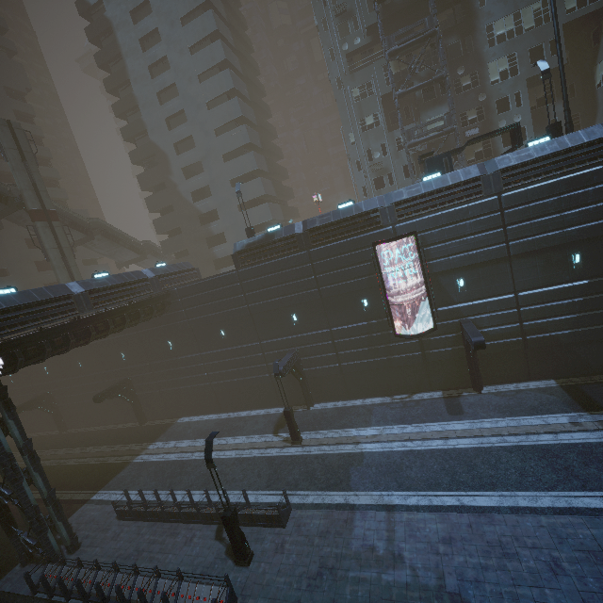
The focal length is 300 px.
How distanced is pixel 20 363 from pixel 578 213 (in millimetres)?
30727

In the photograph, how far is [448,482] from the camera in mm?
13922

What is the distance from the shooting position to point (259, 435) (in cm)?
2214

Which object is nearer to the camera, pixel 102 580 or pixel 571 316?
pixel 102 580

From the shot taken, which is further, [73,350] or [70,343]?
[73,350]

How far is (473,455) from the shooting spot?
591 inches

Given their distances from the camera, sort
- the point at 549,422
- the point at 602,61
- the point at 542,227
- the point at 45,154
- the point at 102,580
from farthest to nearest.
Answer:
the point at 45,154
the point at 602,61
the point at 542,227
the point at 549,422
the point at 102,580

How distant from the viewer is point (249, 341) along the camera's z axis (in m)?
24.9

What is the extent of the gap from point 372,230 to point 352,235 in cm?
135

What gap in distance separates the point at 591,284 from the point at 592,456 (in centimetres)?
952

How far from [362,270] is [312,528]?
1469 cm

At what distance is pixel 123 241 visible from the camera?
37844 mm

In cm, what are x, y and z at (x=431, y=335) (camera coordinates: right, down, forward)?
(880, 233, 2047)

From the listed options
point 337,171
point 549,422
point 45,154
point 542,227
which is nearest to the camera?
point 549,422

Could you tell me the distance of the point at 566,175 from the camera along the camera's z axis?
16.7 meters

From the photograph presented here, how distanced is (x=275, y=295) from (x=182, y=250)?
2387cm

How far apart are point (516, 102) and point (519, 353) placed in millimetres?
23623

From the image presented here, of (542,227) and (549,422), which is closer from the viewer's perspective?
(549,422)

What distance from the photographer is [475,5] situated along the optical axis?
1045 inches

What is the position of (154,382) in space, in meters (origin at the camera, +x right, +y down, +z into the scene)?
(-14.11, 7.71, 28.86)

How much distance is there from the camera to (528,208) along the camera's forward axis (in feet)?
56.4

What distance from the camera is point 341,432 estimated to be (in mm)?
19750

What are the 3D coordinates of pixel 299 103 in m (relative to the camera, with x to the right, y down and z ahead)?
(-0.48, -40.76, 61.97)
